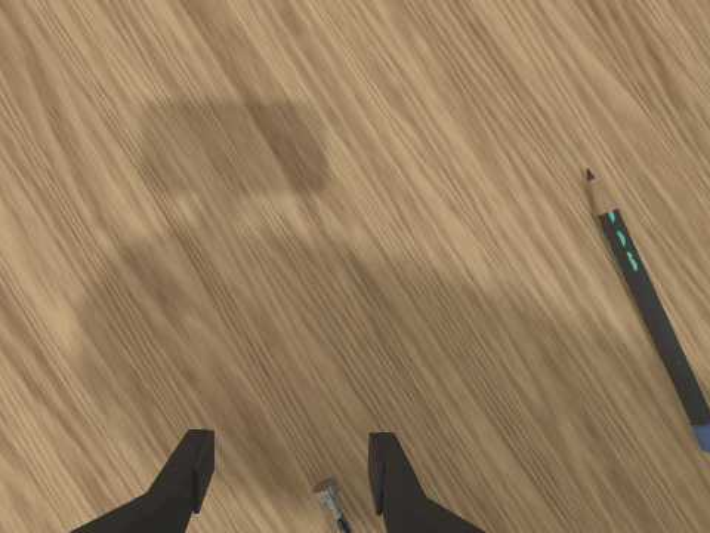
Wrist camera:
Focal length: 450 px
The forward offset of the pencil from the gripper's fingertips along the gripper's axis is 4.9 centimetres.
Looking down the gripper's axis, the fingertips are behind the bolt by 3.4 centimetres.
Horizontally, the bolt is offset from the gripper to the right.
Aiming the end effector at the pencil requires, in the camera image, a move up.
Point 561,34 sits 19.2 centimetres from the gripper's fingertips.
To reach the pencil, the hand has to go right.
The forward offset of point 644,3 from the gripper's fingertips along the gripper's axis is 8.4 centimetres.
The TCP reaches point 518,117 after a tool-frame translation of 9.0 centimetres right, 10.1 centimetres up and 7.4 centimetres forward.
